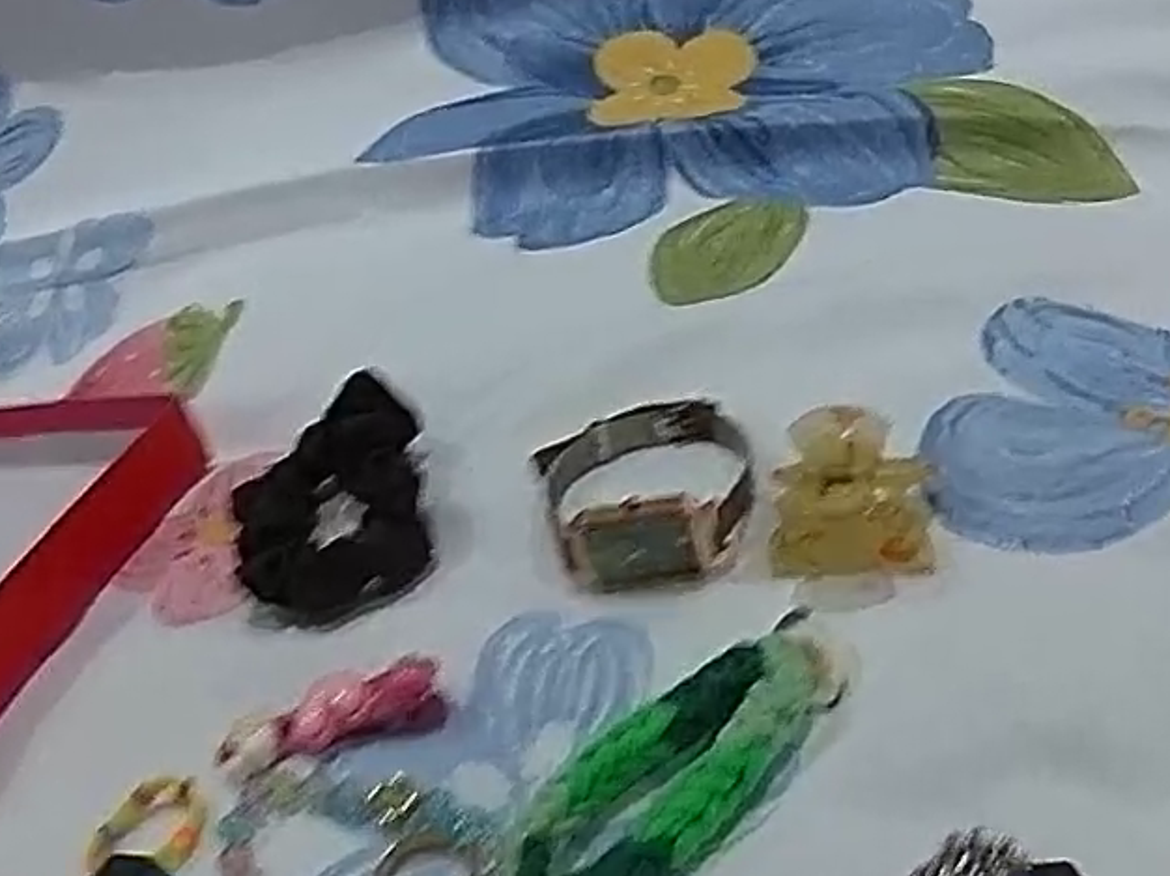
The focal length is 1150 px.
Prompt: Suppose a hand passes sideways just in front of the lens, blocking the black scrunchie later than the watch. From which side, left or right, did it enter?
Response: right

Prompt: If a visual-servo error is the black scrunchie's pixel position minus the watch's, does the x part of that error point left or right?
Response: left

